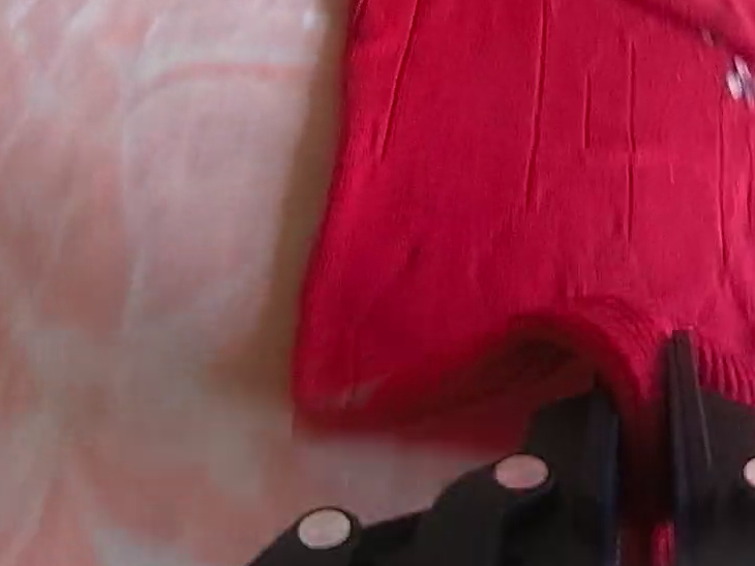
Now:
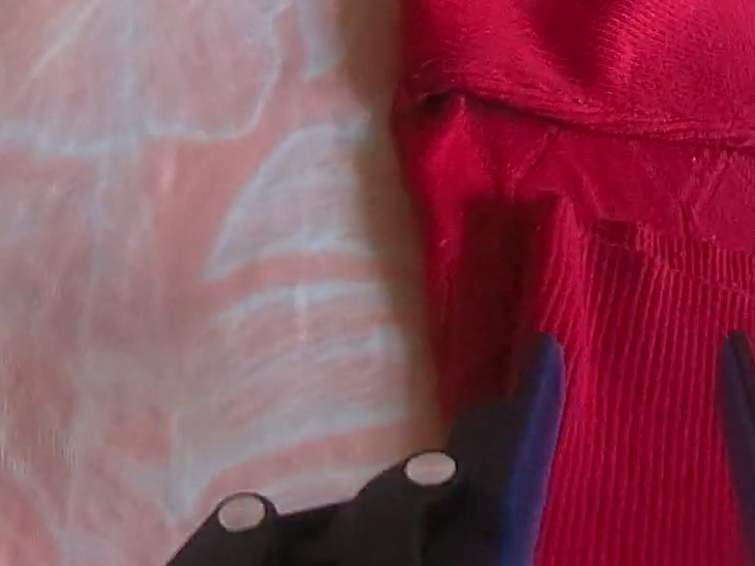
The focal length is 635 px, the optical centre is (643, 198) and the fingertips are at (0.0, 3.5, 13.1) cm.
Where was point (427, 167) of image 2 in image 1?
out of view
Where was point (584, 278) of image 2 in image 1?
[466, 22]
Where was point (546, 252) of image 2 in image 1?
out of view
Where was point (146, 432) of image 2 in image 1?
[132, 29]
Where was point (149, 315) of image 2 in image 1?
out of view
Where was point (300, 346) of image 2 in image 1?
[256, 4]
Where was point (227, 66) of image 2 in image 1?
out of view
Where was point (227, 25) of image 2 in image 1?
out of view
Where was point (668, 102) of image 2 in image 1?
out of view
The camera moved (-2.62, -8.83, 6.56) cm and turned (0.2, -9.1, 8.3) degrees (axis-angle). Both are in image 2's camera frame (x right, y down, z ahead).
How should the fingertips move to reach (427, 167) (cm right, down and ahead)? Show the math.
Same point in image 1: out of view, so can't triangulate
Depth by eye: about 17.4 cm
Right of the camera: about -6.2 cm
Down from the camera: about -0.9 cm
From the fingertips = (right, down, depth) - fingertips = (-6.2, -0.9, 17.4) - (0.0, 3.5, 13.1) = (-6.2, -4.4, 4.3) cm
Between the fingers? no
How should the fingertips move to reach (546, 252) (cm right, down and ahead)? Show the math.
Same point in image 1: out of view, so can't triangulate
Depth by eye: about 17.6 cm
Right of the camera = (x - centre x) * depth / focal length = (546 - 643) * 17.6 / 635 = -2.7 cm
Down from the camera = (y - centre y) * depth / focal length = (252 - 198) * 17.6 / 635 = 1.5 cm
From the fingertips = (right, down, depth) - fingertips = (-2.7, 1.5, 17.6) - (0.0, 3.5, 13.1) = (-2.7, -2.0, 4.5) cm
Between the fingers? no
